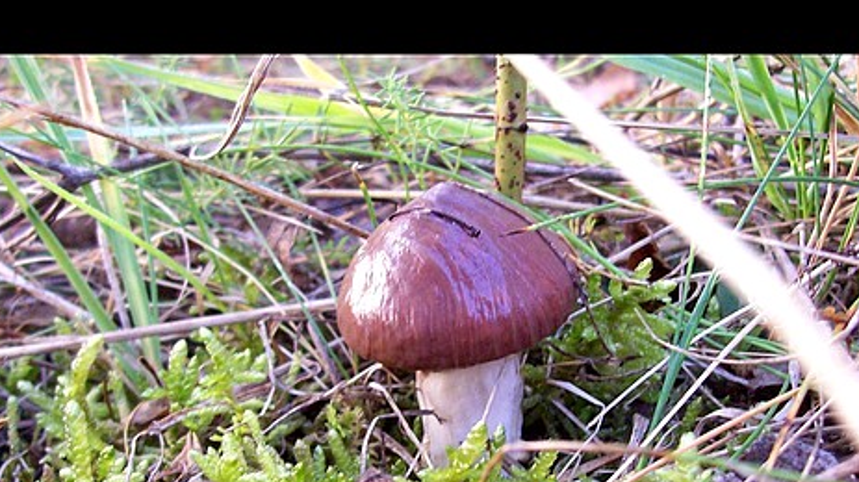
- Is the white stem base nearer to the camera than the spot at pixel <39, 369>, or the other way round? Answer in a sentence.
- The spot at pixel <39, 369> and the white stem base differ in depth, and the closer of them is the white stem base.
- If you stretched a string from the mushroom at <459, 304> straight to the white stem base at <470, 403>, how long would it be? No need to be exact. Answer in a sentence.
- The distance separating the mushroom at <459, 304> and the white stem base at <470, 403> is roughly 4 centimeters.
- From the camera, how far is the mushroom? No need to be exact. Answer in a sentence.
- The distance between the lens and the mushroom is 23 centimeters.
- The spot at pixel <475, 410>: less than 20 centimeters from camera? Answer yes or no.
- no
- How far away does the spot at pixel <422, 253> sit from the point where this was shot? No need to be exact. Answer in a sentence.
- The distance between the camera and the spot at pixel <422, 253> comes out to 23 centimeters.
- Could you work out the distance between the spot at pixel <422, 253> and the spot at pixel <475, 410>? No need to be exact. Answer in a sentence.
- The spot at pixel <422, 253> and the spot at pixel <475, 410> sit about 4 centimeters from each other.
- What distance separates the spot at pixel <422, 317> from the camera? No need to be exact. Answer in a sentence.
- The camera is separated from the spot at pixel <422, 317> by 23 centimeters.
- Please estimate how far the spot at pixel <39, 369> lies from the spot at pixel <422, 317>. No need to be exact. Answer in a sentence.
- Measured in 3D, the distance from the spot at pixel <39, 369> to the spot at pixel <422, 317> is 14 centimeters.
